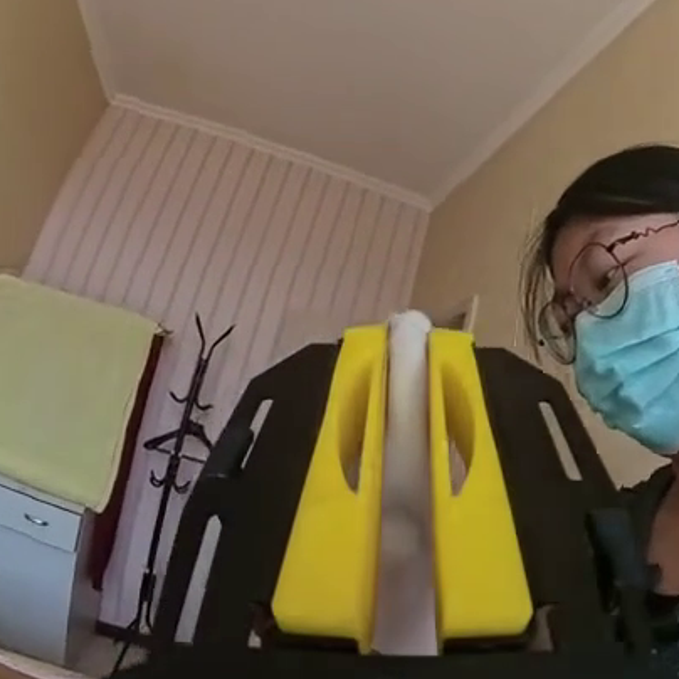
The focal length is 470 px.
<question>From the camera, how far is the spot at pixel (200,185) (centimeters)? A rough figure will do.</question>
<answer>319 centimeters</answer>
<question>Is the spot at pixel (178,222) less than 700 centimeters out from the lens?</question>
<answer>Yes</answer>
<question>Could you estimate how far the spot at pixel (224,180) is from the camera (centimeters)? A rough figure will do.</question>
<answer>324 centimeters</answer>
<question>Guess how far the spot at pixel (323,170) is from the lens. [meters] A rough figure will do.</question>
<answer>3.46 meters</answer>
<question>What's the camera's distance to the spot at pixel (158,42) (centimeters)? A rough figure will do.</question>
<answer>257 centimeters</answer>
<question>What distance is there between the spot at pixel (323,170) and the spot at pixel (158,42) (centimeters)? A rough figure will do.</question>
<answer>150 centimeters</answer>
